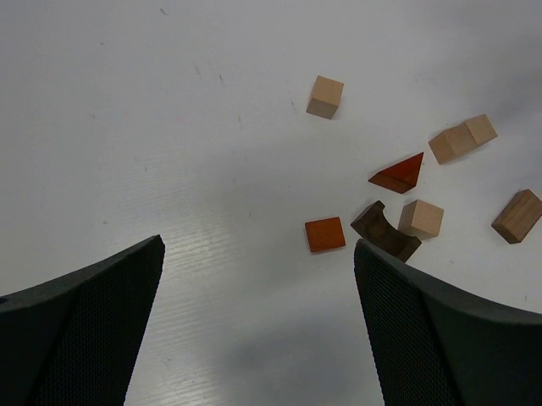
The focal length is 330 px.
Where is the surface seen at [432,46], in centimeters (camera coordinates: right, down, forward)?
(20.8, -20.4, 42.0)

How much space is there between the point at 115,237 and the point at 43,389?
0.263 meters

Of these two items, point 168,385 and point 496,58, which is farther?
point 496,58

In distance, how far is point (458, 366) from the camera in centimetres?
6.5

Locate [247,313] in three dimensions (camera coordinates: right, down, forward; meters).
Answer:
(-0.021, 0.103, 0.316)

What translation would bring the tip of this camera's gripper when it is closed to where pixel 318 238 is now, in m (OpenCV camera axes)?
(0.054, 0.014, 0.175)

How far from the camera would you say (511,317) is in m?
0.065

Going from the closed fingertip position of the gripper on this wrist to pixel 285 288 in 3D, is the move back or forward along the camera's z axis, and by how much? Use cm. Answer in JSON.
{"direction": "forward", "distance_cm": 17.6}

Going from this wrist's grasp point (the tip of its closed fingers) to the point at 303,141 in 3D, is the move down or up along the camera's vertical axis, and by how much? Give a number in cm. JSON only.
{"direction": "up", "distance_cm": 8.8}

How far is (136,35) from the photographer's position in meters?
0.375

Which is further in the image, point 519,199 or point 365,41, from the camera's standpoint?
point 365,41

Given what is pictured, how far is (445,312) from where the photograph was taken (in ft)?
0.234

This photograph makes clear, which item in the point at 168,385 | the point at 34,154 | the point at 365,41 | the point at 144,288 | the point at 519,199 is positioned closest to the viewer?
the point at 144,288

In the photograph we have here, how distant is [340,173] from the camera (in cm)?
36.2

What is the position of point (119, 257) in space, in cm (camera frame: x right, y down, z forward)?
(-5.3, 1.8, 11.6)

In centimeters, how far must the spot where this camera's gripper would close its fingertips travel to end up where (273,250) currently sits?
18.6

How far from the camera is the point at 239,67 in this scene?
0.380m

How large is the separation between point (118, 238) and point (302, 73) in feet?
0.892

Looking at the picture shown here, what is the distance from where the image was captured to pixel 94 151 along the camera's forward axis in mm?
337

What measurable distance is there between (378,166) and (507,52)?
257 millimetres

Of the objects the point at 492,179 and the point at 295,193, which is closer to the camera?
the point at 295,193

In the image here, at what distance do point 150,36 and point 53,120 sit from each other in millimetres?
141

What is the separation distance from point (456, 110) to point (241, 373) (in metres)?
0.384

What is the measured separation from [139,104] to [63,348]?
32.3 cm

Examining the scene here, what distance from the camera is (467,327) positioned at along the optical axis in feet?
0.204

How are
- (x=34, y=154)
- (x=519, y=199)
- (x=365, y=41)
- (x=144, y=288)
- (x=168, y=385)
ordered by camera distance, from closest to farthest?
(x=144, y=288) → (x=168, y=385) → (x=34, y=154) → (x=519, y=199) → (x=365, y=41)

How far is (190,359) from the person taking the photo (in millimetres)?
301
